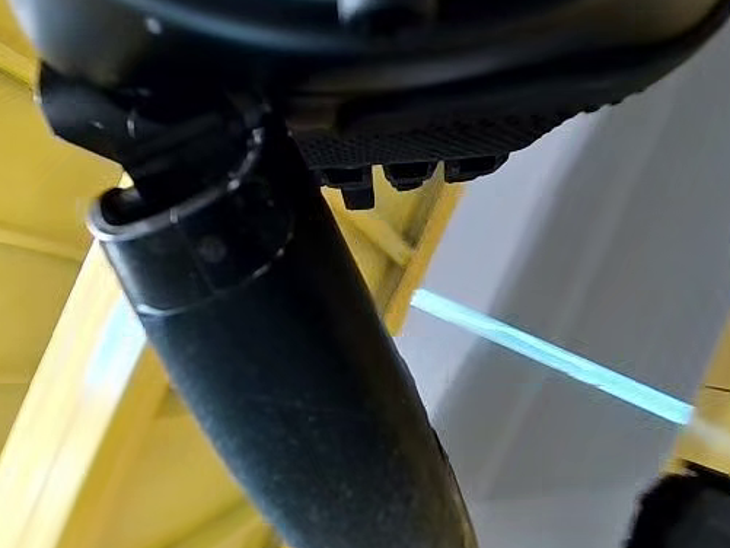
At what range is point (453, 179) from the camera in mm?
112

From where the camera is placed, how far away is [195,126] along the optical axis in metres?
0.05

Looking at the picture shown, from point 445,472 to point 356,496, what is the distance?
1.9 cm

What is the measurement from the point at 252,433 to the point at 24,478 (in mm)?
236

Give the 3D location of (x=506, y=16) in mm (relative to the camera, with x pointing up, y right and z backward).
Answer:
(28, 16, -49)

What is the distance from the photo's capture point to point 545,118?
0.219 feet

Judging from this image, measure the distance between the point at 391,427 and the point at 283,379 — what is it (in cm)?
1.9

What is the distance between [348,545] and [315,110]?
0.218 ft

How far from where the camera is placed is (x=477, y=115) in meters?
0.06

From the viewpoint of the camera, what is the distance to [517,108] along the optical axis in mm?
62

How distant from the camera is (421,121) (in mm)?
64

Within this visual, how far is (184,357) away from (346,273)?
0.03 meters

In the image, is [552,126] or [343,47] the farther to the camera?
[552,126]

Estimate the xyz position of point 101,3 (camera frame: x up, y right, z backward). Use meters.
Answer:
(0.029, -0.029, -0.047)

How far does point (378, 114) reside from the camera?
0.06 metres

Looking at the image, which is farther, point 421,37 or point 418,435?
point 418,435

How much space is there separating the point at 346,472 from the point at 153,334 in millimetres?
35

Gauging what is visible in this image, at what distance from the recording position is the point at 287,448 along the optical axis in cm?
6.3

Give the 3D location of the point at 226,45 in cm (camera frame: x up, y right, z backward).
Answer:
(2.6, -1.6, -5.0)

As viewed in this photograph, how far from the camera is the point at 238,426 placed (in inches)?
2.43
